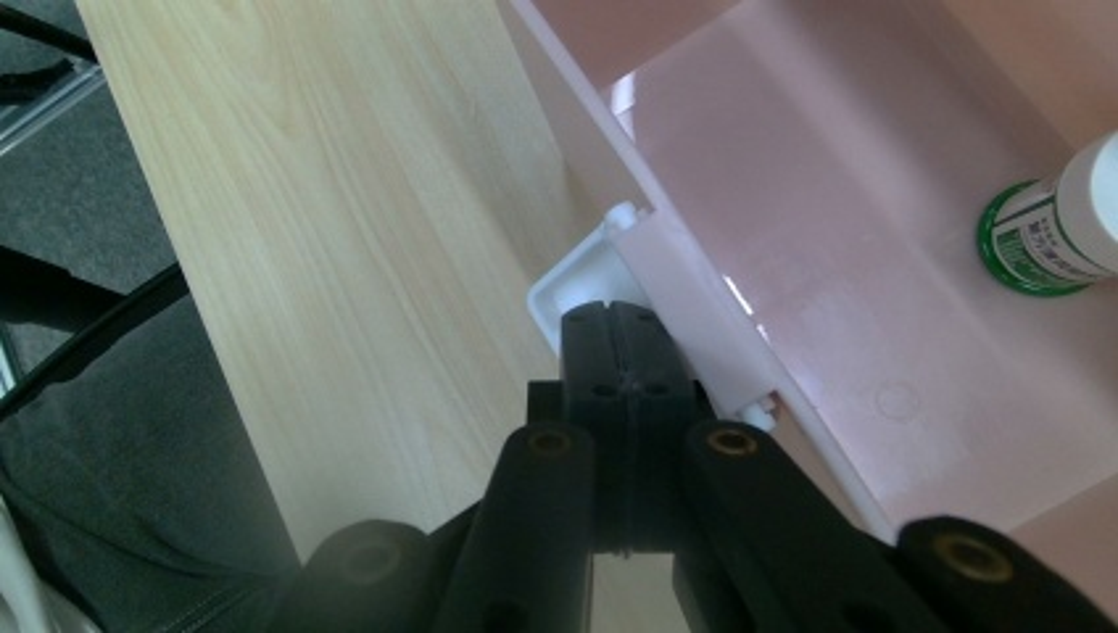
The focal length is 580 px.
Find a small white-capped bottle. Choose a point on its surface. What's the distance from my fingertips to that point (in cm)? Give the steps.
Where the fingertips would meet: at (603, 349), depth ~ 11.2 cm
Small white-capped bottle: at (1053, 230), depth ~ 16.0 cm
Forward = object depth - fingertip depth = 16.0 - 11.2 = 4.8 cm
Right of the fingertips ~ 13.1 cm
Down from the fingertips ~ -3.0 cm
Total distance = sqrt(forward**2 + right**2 + down**2) = sqrt(4.8**2 + 13.1**2 + (-3.0)**2) = 14.3 cm
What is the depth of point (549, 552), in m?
0.055
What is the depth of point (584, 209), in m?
0.219
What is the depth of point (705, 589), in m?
0.069
